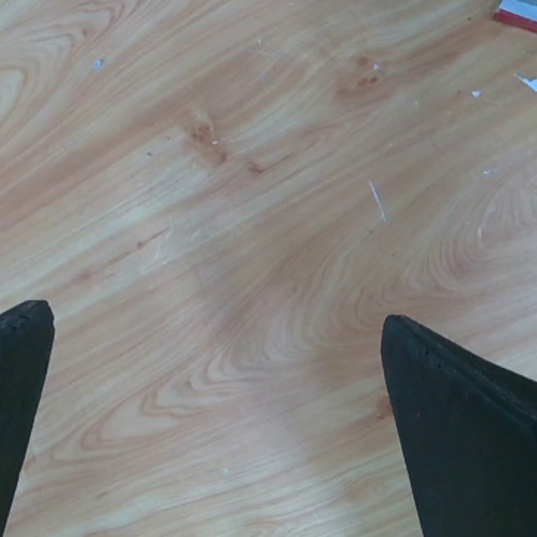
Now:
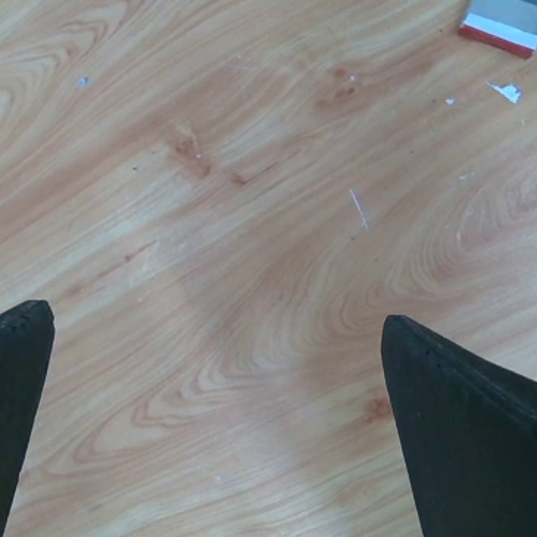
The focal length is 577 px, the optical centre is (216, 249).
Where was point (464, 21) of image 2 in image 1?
[499, 5]
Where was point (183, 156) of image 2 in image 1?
[199, 142]
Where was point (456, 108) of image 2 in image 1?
[482, 100]
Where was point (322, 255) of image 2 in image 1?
[339, 248]
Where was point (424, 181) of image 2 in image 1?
[446, 175]
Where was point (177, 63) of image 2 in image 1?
[195, 47]
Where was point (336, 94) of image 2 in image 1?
[358, 83]
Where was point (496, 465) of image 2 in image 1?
on the gripper
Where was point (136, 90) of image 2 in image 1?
[152, 73]
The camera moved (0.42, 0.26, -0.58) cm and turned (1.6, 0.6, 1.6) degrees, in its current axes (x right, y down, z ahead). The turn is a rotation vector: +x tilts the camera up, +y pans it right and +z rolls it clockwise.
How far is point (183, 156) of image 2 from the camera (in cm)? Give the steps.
Same point in image 1: (199, 142)
Lens distortion: small
Without the rotation = (199, 142) rotated by (-1.6, -0.6, -1.6) degrees = (190, 159)
Shift in x = 190 - 183 = 7 px, too small to triangulate
Depth ~ 32.4 cm
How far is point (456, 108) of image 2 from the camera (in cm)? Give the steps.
Same point in image 1: (482, 100)
Lens distortion: small
Without the rotation = (482, 100) rotated by (-1.6, -0.6, -1.6) degrees = (469, 111)
Shift in x = 469 - 456 = 13 px
Pixels from centre = 469 - 216 = 253 px
Depth = (focal length * move right - pixels from centre * move ahead) / shift = (577 * 0.42 - 253 * (-0.58)) / 13 = (242.34 - (-146.74)) / 13 = 389.08 / 13 = 29.9 cm
